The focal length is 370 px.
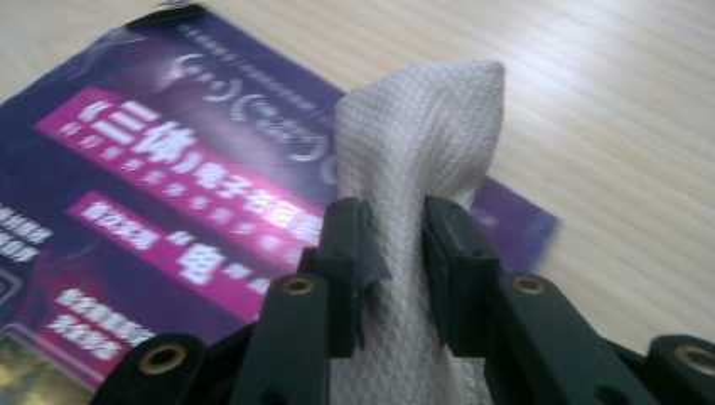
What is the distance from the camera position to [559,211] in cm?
13.2

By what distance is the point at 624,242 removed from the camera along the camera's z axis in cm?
12.8

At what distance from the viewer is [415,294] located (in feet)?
0.28

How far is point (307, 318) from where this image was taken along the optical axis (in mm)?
60

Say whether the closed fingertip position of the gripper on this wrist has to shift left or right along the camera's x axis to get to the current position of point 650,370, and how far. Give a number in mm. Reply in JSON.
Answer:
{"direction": "right", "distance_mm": 38}

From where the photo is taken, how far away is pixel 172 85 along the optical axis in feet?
0.48

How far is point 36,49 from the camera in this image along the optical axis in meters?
0.16

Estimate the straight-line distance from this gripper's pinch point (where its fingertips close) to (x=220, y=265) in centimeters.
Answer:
5.3

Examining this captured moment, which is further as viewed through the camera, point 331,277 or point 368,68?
point 368,68

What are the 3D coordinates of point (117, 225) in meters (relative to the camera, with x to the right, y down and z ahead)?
(-0.078, 0.007, 0.120)

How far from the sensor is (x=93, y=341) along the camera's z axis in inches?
4.06

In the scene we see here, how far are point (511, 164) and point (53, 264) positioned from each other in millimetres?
161

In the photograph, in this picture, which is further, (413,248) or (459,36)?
(459,36)

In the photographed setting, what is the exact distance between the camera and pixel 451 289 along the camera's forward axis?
75 mm

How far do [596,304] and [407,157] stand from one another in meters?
0.08

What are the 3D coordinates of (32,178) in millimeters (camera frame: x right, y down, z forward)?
(-113, -9, 127)

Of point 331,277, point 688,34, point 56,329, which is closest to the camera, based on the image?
point 331,277

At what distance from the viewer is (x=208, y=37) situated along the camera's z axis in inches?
6.25

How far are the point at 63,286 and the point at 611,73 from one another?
22.8cm

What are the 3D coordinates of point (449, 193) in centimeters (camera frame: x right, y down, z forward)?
(2.9, -0.3, 11.2)

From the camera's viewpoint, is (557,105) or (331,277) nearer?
(331,277)

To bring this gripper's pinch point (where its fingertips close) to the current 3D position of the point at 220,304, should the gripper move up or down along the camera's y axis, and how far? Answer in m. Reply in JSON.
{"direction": "down", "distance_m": 0.022}

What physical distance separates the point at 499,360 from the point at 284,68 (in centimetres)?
13.3

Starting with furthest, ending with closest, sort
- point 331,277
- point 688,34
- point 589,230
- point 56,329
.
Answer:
point 688,34 → point 589,230 → point 56,329 → point 331,277

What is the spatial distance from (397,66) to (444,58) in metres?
0.02

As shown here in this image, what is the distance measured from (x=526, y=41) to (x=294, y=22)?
11.1 cm

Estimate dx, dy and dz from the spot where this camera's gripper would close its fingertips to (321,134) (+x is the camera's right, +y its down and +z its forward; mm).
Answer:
(-22, -34, 25)
